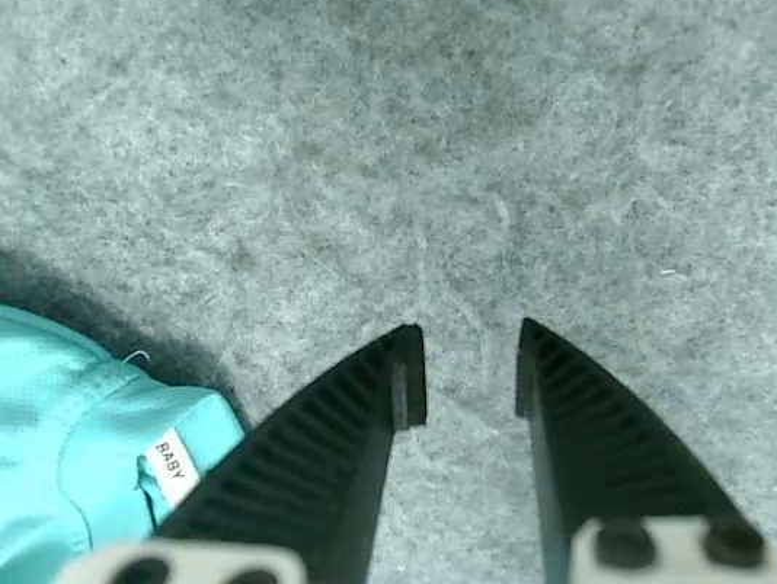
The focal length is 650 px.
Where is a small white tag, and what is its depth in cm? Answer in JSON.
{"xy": [172, 468], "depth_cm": 18.7}
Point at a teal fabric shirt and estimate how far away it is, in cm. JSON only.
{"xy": [82, 415], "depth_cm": 16.4}
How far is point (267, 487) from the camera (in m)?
0.09
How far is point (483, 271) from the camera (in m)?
0.17
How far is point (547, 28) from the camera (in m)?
0.15
